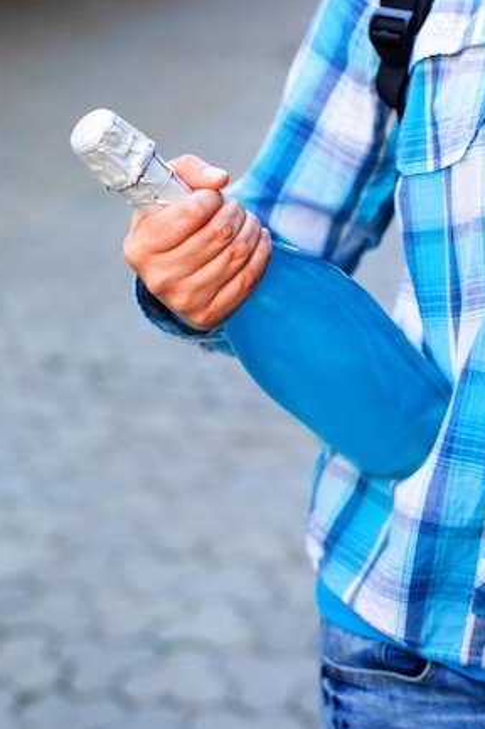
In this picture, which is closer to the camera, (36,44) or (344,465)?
(344,465)

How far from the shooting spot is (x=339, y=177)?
158 centimetres

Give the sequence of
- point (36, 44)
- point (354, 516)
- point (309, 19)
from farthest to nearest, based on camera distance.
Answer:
point (309, 19) → point (36, 44) → point (354, 516)

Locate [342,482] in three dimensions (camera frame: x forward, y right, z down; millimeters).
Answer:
(1547, 103, 122)

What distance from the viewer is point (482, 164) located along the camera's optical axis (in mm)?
1397

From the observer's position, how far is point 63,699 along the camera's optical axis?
3463mm

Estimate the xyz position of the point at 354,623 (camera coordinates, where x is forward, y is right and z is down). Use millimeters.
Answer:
(1482, 110, 255)

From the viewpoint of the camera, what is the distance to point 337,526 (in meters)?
1.54

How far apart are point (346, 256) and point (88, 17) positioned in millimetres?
14503

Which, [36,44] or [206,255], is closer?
[206,255]

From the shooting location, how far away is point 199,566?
406 centimetres

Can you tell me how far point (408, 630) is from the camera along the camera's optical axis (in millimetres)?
1431

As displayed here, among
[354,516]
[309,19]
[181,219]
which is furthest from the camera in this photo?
[309,19]

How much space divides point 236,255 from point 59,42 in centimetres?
1280

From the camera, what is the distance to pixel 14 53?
43.3 feet

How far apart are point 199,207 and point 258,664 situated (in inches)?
98.0

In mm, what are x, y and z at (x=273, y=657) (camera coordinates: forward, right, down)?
(3651, 76, 709)

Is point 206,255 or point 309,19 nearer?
point 206,255

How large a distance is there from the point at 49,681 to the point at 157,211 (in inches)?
96.0

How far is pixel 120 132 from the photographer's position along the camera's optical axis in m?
1.23

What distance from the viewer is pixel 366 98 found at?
1.54 meters

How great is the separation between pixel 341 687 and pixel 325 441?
24 cm

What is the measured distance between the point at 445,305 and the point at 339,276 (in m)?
0.11
